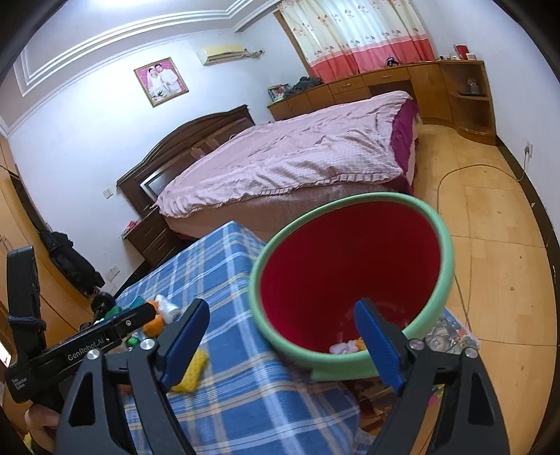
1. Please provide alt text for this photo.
A black gripper reaches over a blue plaid surface holding a tilted green and red tub, with a bed in the room behind.
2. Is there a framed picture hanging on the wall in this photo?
Yes, a framed picture hangs on the wall.
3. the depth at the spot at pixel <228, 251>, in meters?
The spot at pixel <228, 251> sits about 0.41 m away.
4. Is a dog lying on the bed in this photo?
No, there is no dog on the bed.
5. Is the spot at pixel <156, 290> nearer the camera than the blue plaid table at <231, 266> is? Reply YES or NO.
NO.
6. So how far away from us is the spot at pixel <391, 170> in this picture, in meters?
Roughly 0.53 m from the viewpoint.
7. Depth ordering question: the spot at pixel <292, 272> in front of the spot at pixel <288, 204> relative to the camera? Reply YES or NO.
YES.
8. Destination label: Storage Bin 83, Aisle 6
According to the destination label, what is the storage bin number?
Storage Bin 83
